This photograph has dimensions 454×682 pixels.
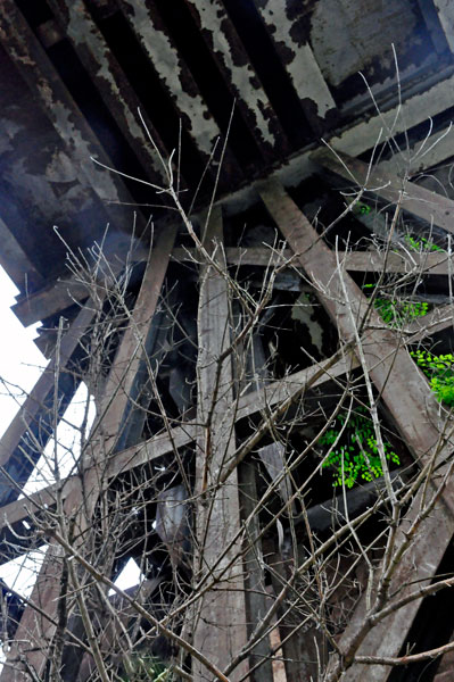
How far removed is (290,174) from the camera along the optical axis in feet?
18.3

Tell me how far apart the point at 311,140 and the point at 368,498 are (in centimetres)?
277

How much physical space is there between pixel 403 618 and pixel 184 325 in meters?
3.27

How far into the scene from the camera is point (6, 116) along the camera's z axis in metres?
5.51

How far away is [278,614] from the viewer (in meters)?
4.16

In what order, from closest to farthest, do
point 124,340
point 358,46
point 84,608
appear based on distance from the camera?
1. point 84,608
2. point 124,340
3. point 358,46

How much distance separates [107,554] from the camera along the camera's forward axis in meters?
2.62

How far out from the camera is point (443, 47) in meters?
5.21

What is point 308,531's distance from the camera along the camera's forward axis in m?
2.02

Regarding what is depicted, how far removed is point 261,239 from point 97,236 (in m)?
1.38

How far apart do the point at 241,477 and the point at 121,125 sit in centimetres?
314

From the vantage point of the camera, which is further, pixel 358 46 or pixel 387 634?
pixel 358 46

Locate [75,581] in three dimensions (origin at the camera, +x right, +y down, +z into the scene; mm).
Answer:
(-461, 733, 2197)

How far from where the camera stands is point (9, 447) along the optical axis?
13.9ft

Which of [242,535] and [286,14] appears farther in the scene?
[286,14]

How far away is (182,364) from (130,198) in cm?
141

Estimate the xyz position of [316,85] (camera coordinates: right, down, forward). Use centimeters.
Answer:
(66, -188, 532)

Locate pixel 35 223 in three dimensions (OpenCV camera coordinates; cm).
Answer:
(-158, -97, 596)

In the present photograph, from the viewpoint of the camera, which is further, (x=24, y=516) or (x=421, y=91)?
(x=421, y=91)

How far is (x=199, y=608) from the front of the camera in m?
2.22

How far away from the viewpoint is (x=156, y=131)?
5.48 metres

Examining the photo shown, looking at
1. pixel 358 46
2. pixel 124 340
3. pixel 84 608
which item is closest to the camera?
pixel 84 608

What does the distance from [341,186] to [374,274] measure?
45.1 inches
